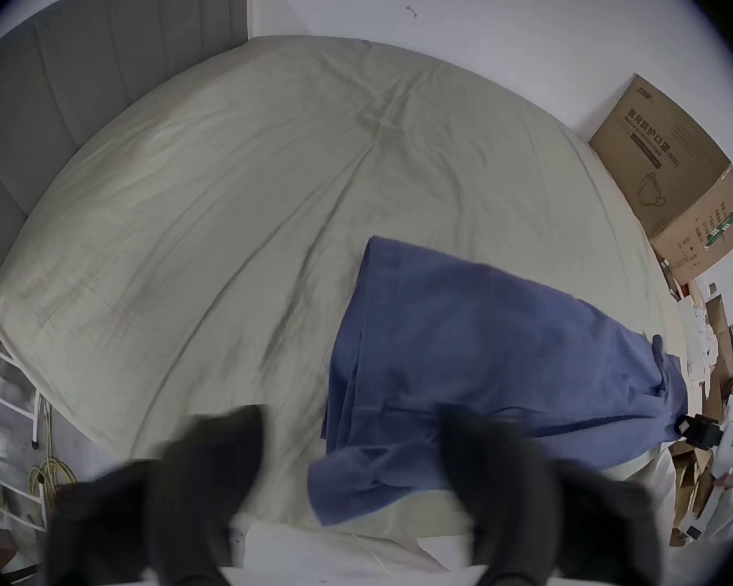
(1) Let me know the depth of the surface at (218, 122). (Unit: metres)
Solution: roughly 0.248 meters
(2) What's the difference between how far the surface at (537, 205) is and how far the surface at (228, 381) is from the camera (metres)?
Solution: roughly 0.153 meters
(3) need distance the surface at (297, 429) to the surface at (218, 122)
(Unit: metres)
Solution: roughly 0.363 meters
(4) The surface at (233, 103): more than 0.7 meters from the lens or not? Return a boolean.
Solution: false
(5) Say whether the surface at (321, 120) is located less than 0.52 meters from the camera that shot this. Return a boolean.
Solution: true
